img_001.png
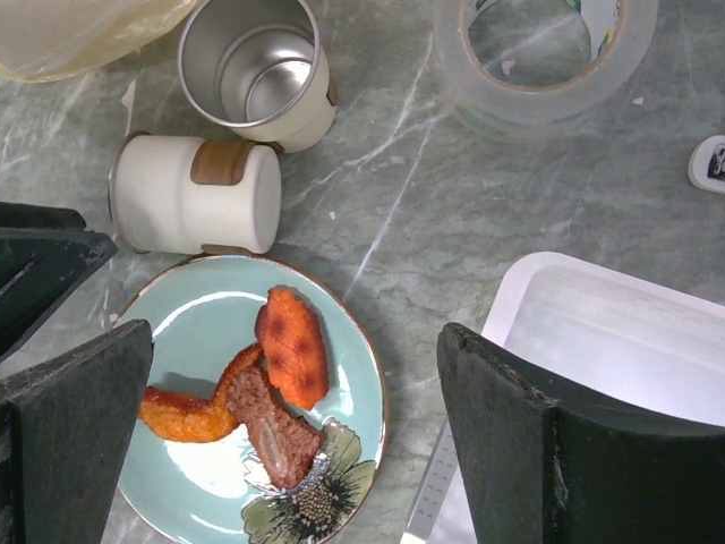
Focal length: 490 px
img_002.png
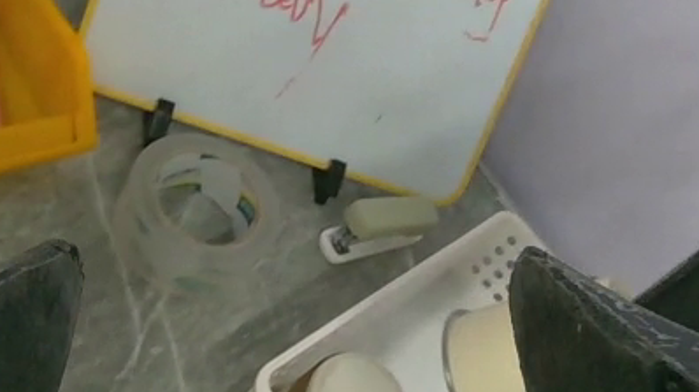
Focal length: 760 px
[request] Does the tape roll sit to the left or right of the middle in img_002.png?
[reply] left
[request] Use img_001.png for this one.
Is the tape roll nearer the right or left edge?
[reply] right
